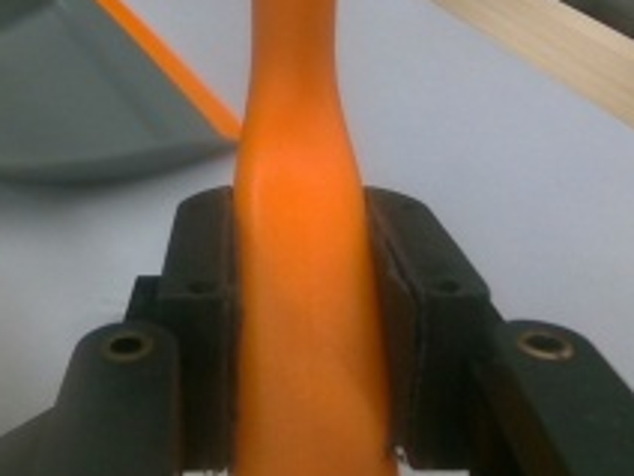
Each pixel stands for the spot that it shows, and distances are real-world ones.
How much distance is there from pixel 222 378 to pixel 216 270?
0.01m

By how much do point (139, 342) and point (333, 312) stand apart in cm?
2.5

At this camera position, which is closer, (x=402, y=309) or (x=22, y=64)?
(x=402, y=309)

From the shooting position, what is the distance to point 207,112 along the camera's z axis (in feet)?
1.04

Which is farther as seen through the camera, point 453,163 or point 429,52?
point 429,52

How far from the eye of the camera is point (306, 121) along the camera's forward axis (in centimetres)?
8.5

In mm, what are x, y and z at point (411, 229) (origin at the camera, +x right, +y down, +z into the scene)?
(12, -1, 91)

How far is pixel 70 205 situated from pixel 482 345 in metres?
0.24

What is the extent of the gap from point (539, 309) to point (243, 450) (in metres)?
0.21

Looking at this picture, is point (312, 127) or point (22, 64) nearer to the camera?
point (312, 127)

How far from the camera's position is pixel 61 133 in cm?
30.7

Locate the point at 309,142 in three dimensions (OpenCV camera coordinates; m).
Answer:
(-0.001, -0.012, 0.084)

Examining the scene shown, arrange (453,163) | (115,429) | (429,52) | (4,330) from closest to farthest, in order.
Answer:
(115,429) < (4,330) < (453,163) < (429,52)

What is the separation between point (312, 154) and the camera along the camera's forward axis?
8.5 cm

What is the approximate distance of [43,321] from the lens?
242 mm

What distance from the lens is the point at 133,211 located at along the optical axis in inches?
11.08

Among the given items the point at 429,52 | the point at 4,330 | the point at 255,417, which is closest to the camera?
the point at 255,417

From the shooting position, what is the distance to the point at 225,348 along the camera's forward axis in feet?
0.25

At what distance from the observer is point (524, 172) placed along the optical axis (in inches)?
12.32

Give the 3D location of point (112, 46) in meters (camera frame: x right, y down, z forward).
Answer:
(-0.115, -0.107, 0.348)

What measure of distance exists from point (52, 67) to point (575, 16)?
1.091ft

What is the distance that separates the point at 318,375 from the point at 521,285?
0.21 m

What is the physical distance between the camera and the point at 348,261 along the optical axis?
0.09 metres
